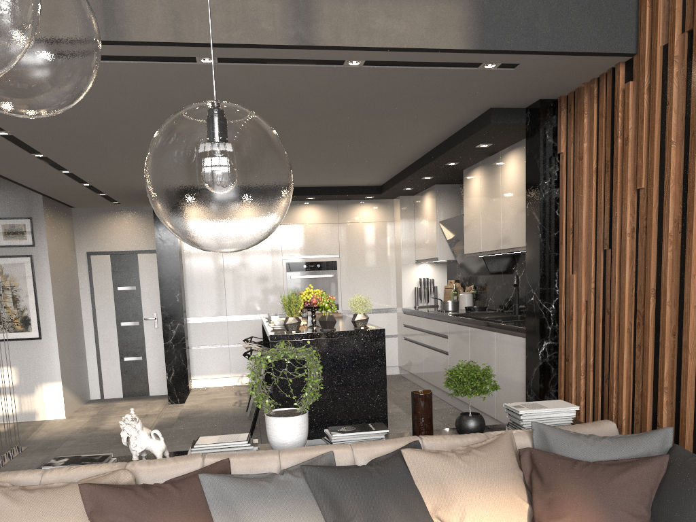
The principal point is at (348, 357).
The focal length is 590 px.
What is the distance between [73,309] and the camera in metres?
7.86

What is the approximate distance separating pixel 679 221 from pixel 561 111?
52.1 inches

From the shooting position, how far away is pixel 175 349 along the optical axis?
7.15 metres

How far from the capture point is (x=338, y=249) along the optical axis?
25.2ft

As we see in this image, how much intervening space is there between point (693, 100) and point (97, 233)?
24.3 feet

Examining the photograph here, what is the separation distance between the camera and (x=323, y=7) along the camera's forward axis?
2.79 metres

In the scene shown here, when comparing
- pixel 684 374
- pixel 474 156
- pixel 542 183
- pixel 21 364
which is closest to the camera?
pixel 684 374

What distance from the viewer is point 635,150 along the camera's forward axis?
314 centimetres

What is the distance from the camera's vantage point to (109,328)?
27.3 feet

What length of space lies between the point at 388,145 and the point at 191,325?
364cm

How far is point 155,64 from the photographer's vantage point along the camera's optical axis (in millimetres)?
2967

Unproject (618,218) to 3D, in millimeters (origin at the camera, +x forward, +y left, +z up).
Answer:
(3301, -1503, 773)

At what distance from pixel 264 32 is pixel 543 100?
6.45 ft

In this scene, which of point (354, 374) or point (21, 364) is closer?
point (354, 374)

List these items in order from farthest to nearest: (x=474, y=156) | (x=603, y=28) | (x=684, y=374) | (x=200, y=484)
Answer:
(x=474, y=156) > (x=603, y=28) > (x=684, y=374) > (x=200, y=484)

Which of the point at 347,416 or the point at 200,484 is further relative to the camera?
the point at 347,416

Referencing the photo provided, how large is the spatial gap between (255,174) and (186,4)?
2311 mm

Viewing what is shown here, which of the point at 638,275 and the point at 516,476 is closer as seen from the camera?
the point at 516,476

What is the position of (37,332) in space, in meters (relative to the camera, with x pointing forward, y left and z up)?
(7.04, 3.68, 0.30)

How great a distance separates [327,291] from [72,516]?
573 cm

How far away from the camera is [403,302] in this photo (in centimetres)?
759

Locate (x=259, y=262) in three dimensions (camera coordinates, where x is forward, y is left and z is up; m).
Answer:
(7.52, 1.11, 1.21)

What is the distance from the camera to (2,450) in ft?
18.3
